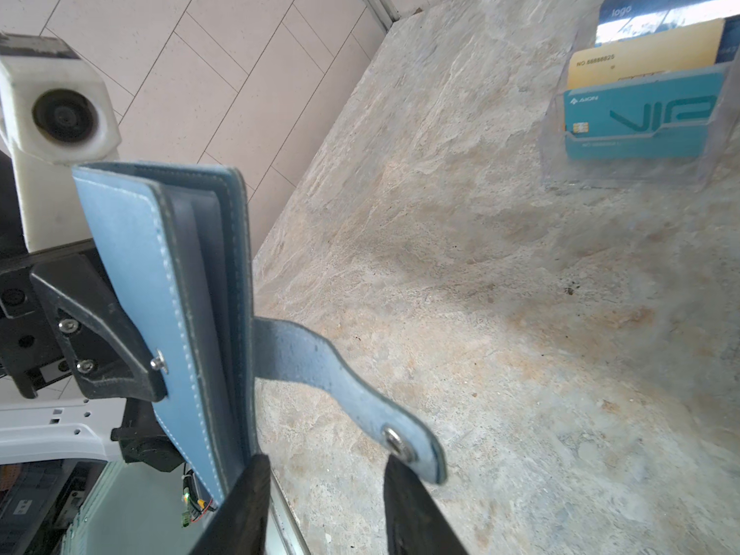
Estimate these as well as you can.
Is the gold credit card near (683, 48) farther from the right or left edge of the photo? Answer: Left.
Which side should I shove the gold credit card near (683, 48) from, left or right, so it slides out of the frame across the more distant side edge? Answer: Right.
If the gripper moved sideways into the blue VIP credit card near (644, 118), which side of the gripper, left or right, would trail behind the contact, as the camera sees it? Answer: Left.
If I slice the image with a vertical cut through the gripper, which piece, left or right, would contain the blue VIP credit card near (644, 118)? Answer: Right.
